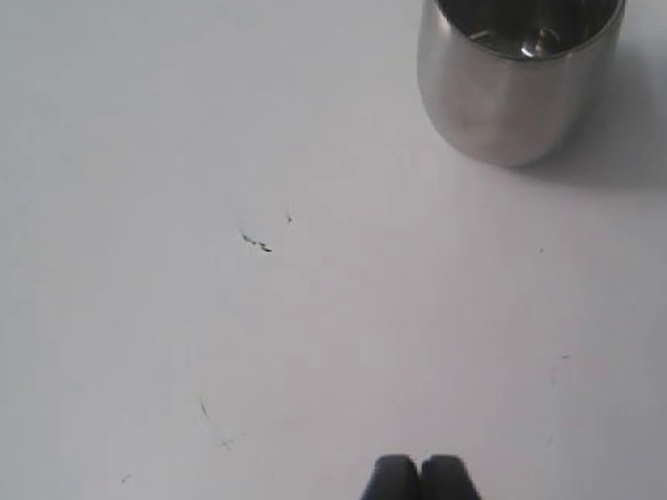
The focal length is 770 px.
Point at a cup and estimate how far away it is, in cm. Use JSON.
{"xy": [519, 41], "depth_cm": 32.5}
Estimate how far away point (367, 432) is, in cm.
28.6
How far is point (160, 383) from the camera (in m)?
0.291
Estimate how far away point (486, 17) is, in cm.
31.5
